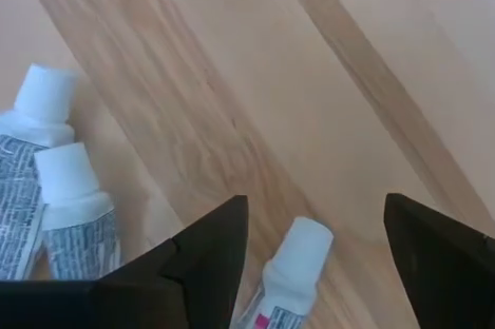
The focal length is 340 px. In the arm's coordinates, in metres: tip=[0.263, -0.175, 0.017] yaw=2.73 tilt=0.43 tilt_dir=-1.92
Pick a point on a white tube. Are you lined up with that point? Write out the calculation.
White tube: at (281, 305)
Where the gripper would land: (316, 195)
Error right in the image: about -0.013 m
Error up in the image: about -0.035 m
Image right, in the arm's axes = (cos(yaw), sin(yaw)) = (cos(2.73), sin(2.73)) = (-0.916, 0.400)
Image up, in the arm's axes = (-sin(yaw), cos(yaw)) = (-0.400, -0.916)
Move = error right * image right + error up * image up = -0.013 * (-0.916, 0.400) + (-0.035) * (-0.400, -0.916) = (0.026, 0.027) m
New position = tip + move = (0.263, -0.175) + (0.026, 0.027) = (0.289, -0.148) m
Distance to move = sqrt(0.026^2 + 0.027^2) = 0.037 m
Lined up (within 0.02 m)? 0.037 >= 0.02, so no
